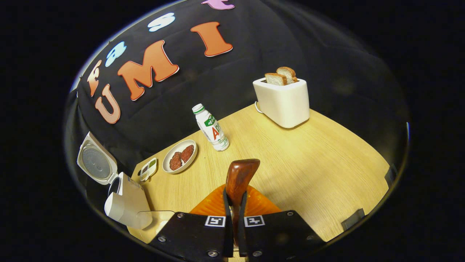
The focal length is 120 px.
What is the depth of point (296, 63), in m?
0.547
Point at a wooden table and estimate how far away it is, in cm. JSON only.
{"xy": [308, 160], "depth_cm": 24.0}
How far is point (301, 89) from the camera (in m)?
0.259
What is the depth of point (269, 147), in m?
0.338
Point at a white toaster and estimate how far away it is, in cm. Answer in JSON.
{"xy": [283, 102], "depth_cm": 28.7}
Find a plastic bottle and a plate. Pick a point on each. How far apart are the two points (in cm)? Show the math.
Plastic bottle: at (212, 127), depth ≈ 35.6 cm
Plate: at (172, 154), depth ≈ 52.6 cm
Offset in the image plane ≈ 28.5 cm
Depth offset = 52.6 - 35.6 = 17.0 cm
Total distance = √(offset in the image plane² + depth offset²) = √(28.5² + 17.0²) = 33.2 cm
